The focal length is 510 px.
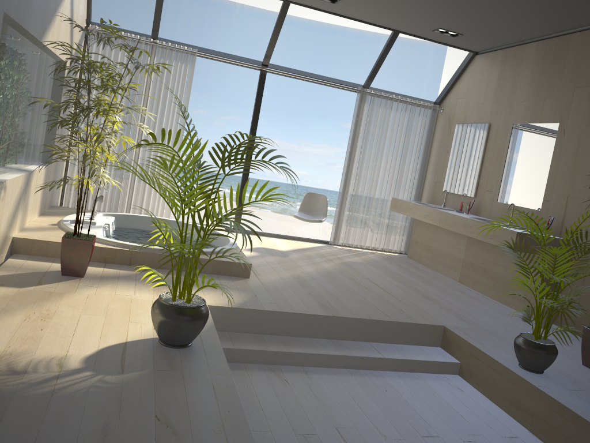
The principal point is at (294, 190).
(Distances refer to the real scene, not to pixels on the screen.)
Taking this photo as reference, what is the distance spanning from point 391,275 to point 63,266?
3.35 metres

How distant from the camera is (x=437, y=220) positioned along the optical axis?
5.70 m

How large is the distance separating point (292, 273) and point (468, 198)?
2579 mm

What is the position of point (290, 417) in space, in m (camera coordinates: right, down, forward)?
(-0.03, 1.18, 2.66)

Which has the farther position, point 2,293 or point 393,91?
point 393,91

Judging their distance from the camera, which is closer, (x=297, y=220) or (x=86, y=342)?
(x=86, y=342)

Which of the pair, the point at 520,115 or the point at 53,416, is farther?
the point at 520,115

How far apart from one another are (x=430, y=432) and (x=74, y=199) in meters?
4.61

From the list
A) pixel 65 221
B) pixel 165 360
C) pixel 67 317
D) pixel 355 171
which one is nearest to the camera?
pixel 165 360

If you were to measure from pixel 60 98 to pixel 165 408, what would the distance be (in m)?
3.73

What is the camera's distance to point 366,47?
1672cm

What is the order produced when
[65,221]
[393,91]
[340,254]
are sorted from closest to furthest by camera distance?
[65,221]
[340,254]
[393,91]

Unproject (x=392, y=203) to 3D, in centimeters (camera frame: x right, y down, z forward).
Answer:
(129, 17, 675)

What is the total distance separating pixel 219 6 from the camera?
52.5 ft

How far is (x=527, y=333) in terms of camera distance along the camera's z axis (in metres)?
3.35

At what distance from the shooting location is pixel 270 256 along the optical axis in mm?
5328

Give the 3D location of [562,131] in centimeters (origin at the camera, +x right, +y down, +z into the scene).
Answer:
(255, -56, 487)

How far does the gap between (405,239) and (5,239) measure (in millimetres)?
4950

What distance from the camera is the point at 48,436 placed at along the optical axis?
1718 mm

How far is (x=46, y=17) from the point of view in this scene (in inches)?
146

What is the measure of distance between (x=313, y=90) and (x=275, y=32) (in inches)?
431

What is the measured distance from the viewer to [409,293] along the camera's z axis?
480 centimetres

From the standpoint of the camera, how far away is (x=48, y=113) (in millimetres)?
4604
